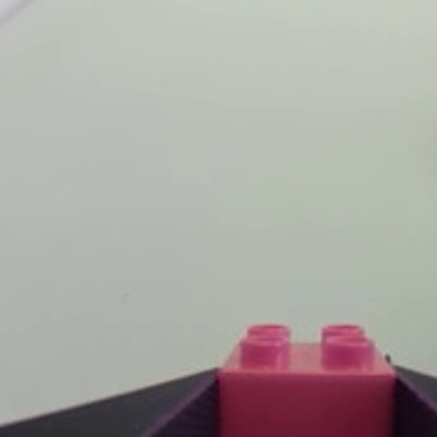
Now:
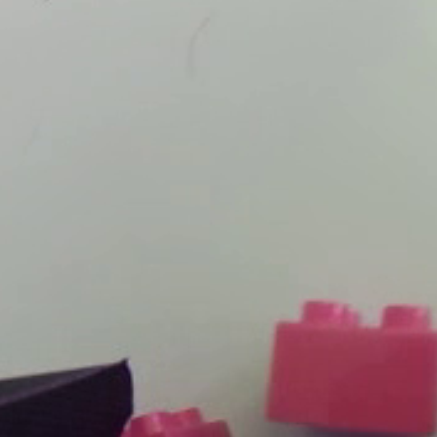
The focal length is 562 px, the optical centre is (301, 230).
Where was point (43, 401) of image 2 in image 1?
on the gripper
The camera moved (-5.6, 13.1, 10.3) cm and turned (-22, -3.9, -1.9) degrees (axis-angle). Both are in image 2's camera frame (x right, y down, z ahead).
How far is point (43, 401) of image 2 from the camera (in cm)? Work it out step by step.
Match in image 1: it moves with the camera, so can't triangulate
Depth by eye ≈ 7.5 cm
